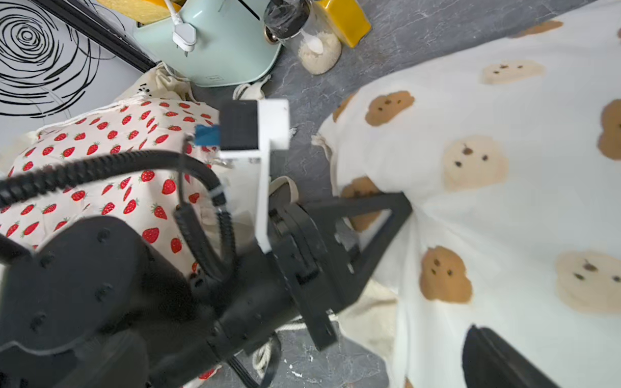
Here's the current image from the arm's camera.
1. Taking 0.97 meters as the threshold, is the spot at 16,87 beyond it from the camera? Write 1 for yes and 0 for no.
0
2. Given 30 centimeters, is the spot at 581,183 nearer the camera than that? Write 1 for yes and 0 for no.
1
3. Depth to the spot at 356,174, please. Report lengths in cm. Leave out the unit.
26.9
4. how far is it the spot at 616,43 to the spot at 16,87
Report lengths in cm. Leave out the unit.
93.9
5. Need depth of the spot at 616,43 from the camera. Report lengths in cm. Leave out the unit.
21.7
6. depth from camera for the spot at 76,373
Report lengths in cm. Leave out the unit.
7.9
